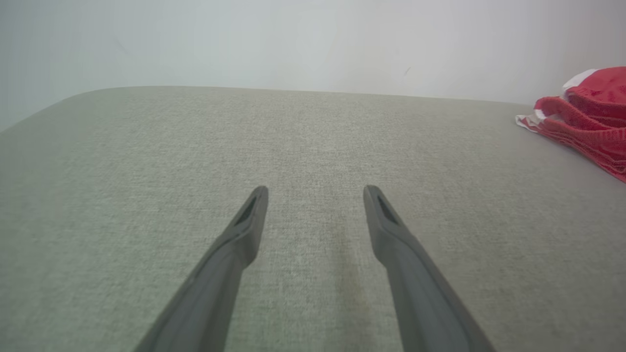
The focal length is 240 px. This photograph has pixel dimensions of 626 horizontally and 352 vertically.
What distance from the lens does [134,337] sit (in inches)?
4.25

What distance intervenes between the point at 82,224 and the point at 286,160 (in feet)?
0.492

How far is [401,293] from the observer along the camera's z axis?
0.226ft

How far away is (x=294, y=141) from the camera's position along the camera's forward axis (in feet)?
0.747

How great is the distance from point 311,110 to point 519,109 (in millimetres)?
331

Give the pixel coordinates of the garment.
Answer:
[586, 121]

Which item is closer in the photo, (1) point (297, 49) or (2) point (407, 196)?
(2) point (407, 196)

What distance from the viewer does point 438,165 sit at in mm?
209

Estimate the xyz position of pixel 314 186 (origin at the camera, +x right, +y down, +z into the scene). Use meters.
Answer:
(0.000, 0.000, 0.182)

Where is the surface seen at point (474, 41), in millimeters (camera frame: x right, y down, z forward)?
(344, -312, 487)

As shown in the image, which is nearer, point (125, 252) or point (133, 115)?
point (125, 252)

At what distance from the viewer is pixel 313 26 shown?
1.506ft

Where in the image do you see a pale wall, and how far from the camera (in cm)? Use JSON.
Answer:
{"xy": [313, 44], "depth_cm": 48.0}

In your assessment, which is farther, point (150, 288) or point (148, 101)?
point (148, 101)

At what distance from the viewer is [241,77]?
0.508m

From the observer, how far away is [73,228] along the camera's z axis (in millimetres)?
147

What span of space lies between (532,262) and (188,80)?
614mm

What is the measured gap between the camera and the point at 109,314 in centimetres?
11.4

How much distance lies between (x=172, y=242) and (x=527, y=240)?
0.236 m
